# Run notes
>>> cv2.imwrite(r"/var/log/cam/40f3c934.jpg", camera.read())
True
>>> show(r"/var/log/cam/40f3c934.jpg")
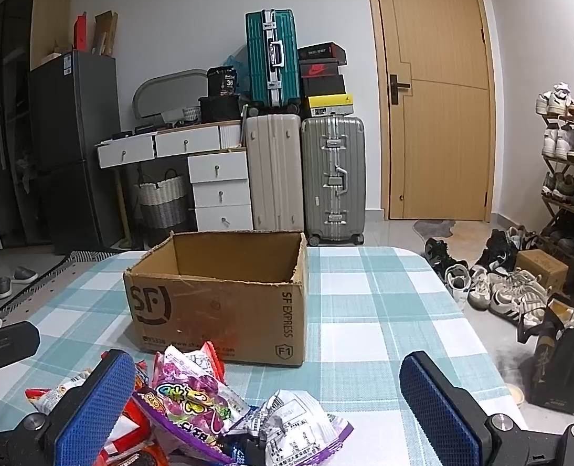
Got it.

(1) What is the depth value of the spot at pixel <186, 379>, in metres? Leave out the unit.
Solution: 0.21
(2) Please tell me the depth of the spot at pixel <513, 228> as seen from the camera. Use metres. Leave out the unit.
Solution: 1.61
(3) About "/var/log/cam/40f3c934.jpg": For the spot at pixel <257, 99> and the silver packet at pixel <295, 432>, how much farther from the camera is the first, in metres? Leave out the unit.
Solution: 1.54
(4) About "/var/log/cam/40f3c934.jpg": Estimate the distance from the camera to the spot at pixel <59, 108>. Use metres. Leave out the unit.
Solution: 1.60
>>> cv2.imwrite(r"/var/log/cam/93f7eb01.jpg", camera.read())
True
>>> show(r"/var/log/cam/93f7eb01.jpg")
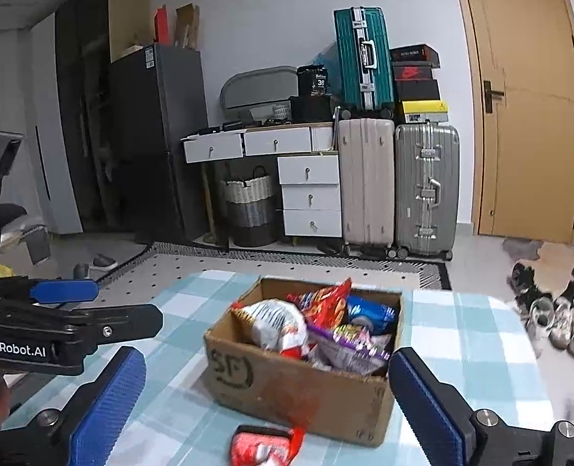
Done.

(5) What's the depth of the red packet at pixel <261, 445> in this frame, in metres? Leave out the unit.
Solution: 0.25
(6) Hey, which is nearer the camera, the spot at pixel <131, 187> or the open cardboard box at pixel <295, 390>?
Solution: open cardboard box at pixel <295, 390>
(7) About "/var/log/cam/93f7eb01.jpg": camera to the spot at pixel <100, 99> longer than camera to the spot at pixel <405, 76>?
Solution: yes
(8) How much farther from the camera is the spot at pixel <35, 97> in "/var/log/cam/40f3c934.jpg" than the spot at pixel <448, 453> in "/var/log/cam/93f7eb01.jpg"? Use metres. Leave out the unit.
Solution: 1.51
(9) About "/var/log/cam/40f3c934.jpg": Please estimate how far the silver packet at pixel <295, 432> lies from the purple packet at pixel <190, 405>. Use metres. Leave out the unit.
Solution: 0.08
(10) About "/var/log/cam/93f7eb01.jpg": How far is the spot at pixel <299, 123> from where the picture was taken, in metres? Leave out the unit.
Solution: 1.76
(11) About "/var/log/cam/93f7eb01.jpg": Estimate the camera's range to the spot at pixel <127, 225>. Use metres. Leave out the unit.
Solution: 2.35
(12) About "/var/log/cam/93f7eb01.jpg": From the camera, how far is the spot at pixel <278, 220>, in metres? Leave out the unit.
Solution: 2.07
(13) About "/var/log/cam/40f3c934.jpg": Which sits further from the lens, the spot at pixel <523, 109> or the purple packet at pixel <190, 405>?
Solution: spot at pixel <523, 109>
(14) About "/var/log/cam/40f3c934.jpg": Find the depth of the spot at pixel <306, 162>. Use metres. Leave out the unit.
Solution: 1.76
